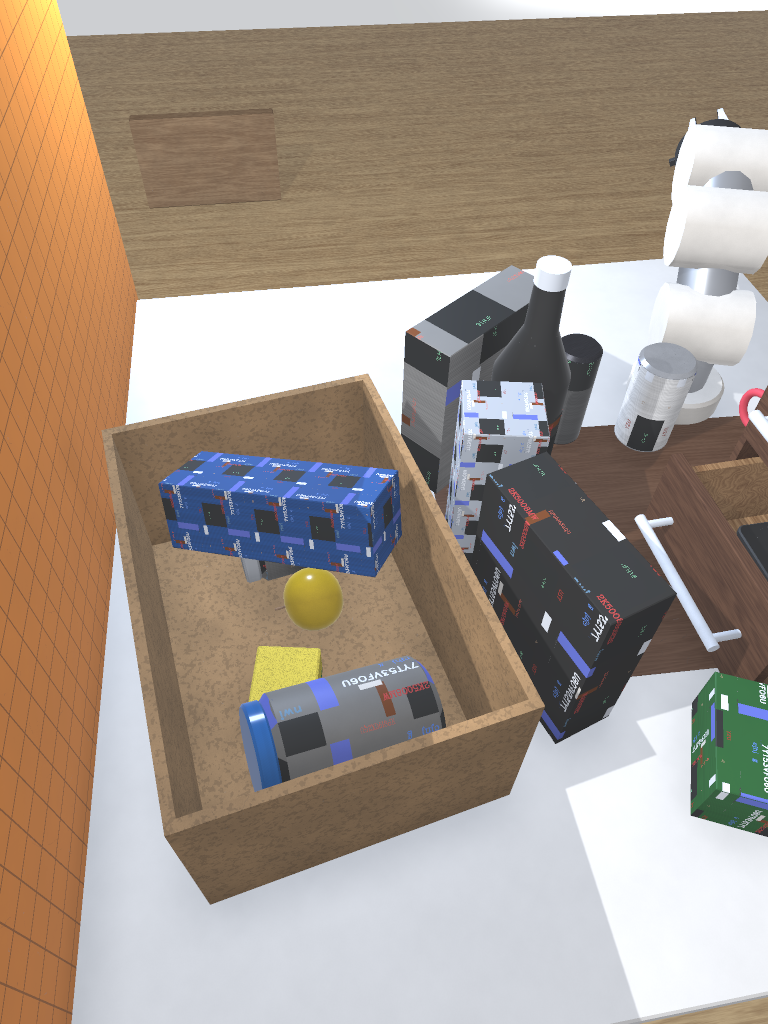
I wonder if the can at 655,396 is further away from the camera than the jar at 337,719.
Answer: Yes
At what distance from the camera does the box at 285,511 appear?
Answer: 607 millimetres.
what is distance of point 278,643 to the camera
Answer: 727 millimetres.
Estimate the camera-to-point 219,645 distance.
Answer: 725 millimetres or so.
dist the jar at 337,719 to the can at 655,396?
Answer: 539 millimetres
